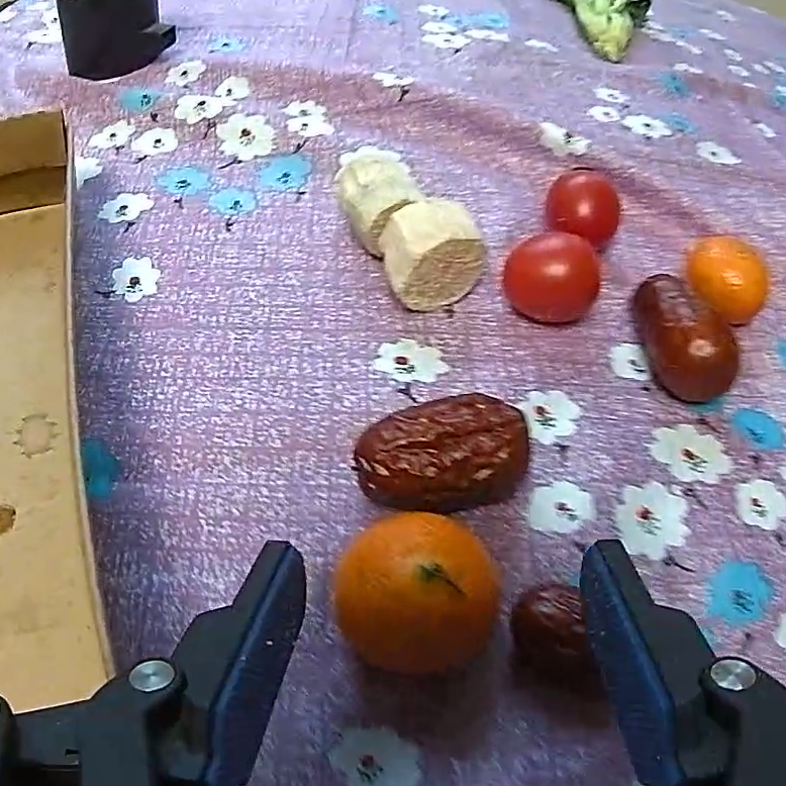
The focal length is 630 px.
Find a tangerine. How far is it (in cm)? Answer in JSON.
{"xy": [412, 585], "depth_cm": 11.9}
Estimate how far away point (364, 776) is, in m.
0.12
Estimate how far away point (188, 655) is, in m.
0.08
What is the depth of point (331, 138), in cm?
23.7
